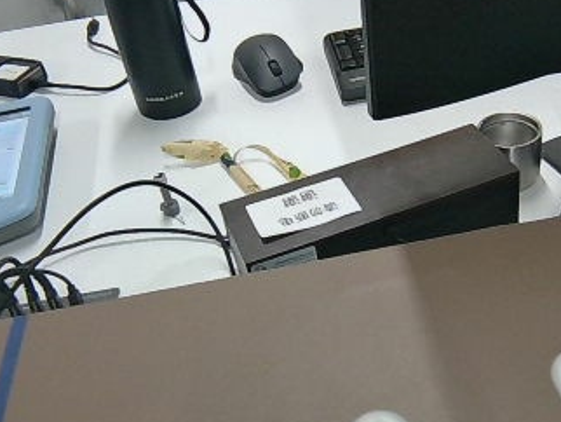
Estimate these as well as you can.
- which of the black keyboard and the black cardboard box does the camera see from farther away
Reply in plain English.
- The black keyboard is further away.
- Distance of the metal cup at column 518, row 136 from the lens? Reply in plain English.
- The depth is 718 mm.
